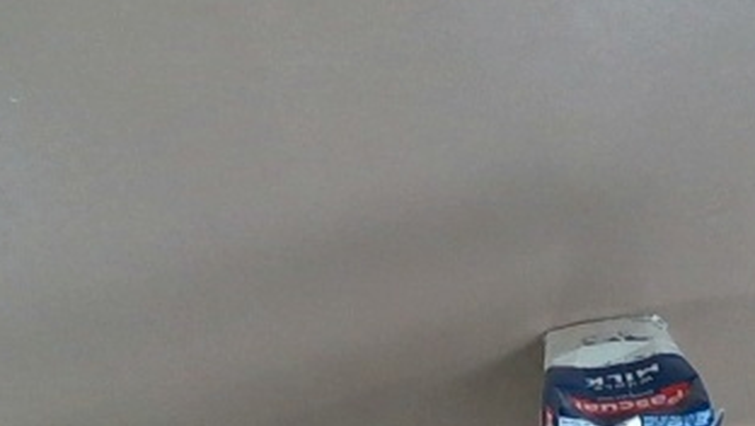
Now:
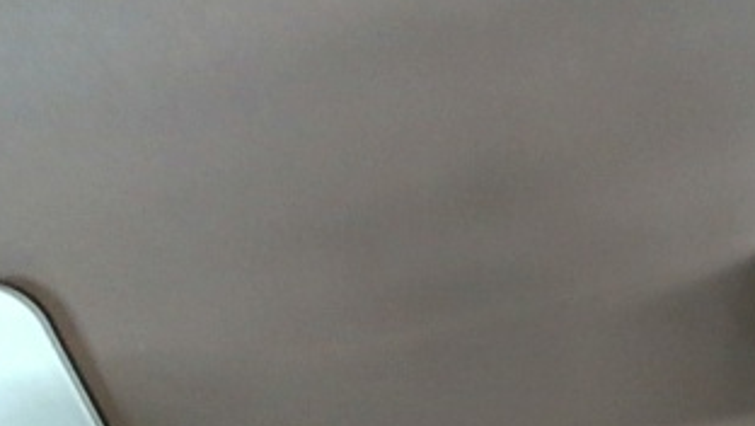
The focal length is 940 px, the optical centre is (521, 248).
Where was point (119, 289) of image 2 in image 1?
[2, 389]
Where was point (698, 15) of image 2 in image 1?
[481, 151]
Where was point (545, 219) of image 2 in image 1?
[370, 313]
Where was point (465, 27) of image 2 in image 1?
[304, 162]
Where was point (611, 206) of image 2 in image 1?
[422, 301]
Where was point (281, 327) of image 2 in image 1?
[147, 417]
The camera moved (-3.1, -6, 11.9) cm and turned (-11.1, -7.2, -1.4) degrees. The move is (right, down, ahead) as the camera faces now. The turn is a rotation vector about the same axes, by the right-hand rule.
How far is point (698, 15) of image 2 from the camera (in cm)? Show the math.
Same point in image 1: (481, 151)
Lens distortion: small
With the camera's turn undone = (481, 151) rotated by (11.1, 7.2, 1.4) degrees = (605, -40)
Disparity in x = 605 - 698 = -93 px
Pixels from centre = 605 - 521 = 84 px
Depth = (focal length × move right - pixels from centre × move ahead) / disparity = (940 × (-3.1) - 84 × 11.9) / (-93) = (-2914 - 999.6) / (-93) = -3913.6 / (-93) = 42.1 cm
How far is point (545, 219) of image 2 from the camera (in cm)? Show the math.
Same point in image 1: (370, 313)
Lens distortion: small
With the camera's turn undone = (370, 313) rotated by (11.1, 7.2, 1.4) degrees = (490, 128)
Disparity in y = 128 - 219 = -91 px
Pixels from centre = 128 - 248 = -120 px
Depth = (focal length × move down - pixels from centre × move ahead) / disparity = (940 × (-6) - (-120) × 11.9) / (-91) = (-5640 - (-1428)) / (-91) = -4212 / (-91) = 46.3 cm
